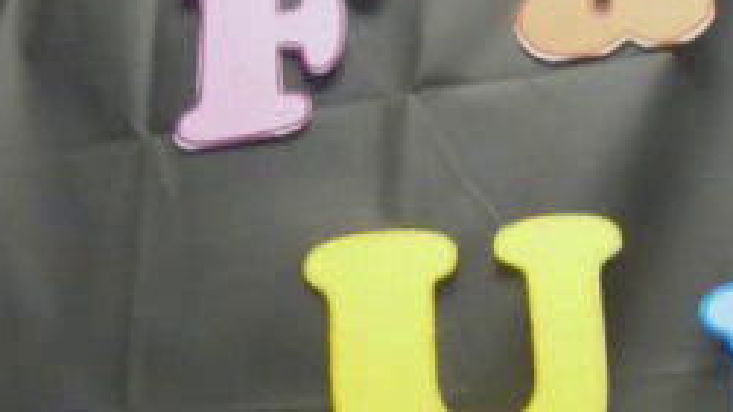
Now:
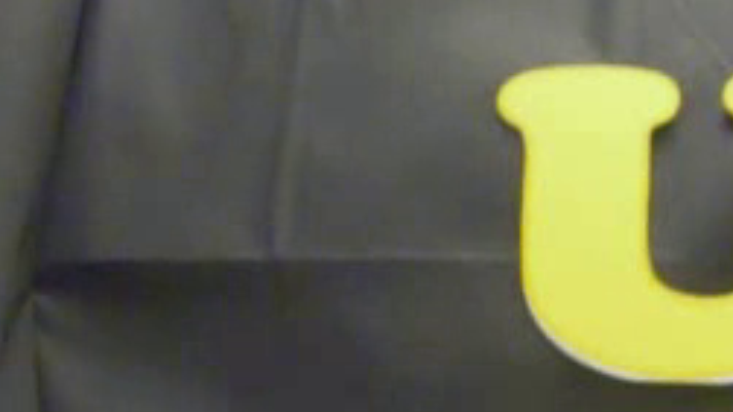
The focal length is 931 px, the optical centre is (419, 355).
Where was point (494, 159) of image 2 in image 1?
[306, 318]
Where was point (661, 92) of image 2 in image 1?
[440, 249]
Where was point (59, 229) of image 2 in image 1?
out of view
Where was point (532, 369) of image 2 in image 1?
out of view
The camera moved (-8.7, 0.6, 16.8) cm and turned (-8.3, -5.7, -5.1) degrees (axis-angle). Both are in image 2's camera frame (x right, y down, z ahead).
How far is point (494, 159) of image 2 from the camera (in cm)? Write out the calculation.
In image 1: (306, 318)
Lens distortion: too large to triangulate
Depth: about 89.0 cm
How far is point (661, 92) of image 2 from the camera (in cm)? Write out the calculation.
In image 1: (440, 249)
Lens distortion: too large to triangulate
Depth: about 84.3 cm
